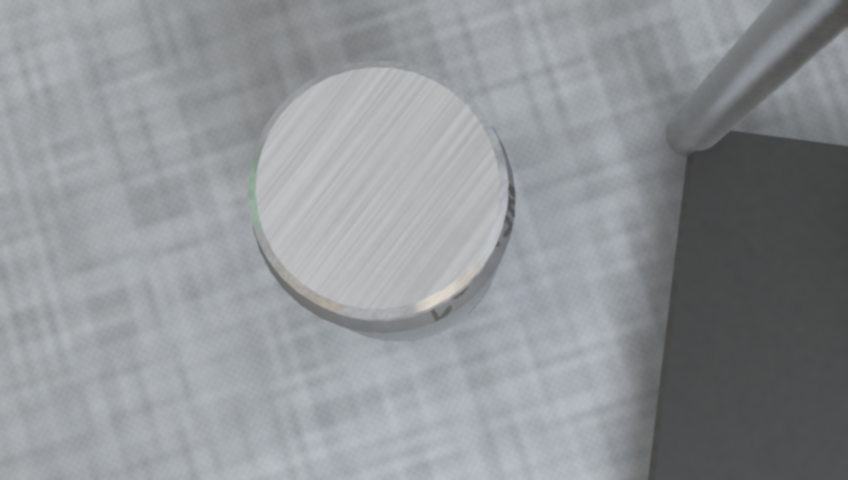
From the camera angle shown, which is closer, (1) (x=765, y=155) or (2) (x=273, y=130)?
(2) (x=273, y=130)

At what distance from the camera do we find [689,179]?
0.358m

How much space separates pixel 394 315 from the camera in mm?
259

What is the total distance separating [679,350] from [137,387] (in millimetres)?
159

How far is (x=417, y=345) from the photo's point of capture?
364 millimetres

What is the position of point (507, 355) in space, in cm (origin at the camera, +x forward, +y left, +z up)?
(36.3, -2.5, -3.4)

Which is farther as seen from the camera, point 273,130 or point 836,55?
point 836,55

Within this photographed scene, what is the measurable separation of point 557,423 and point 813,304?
0.081 meters

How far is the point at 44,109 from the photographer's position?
0.375 meters

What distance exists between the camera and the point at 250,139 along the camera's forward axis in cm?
37.2

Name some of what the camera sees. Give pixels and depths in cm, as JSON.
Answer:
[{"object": "jar", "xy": [382, 200], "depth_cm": 26.0}]

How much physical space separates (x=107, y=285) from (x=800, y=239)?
0.669 feet

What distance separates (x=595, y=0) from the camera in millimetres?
374

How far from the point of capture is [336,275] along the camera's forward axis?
0.258m

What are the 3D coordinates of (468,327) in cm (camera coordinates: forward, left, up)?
(36.5, -1.3, -2.6)

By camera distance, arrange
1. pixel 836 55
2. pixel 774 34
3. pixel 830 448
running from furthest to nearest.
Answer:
pixel 836 55
pixel 830 448
pixel 774 34

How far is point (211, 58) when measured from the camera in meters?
0.375
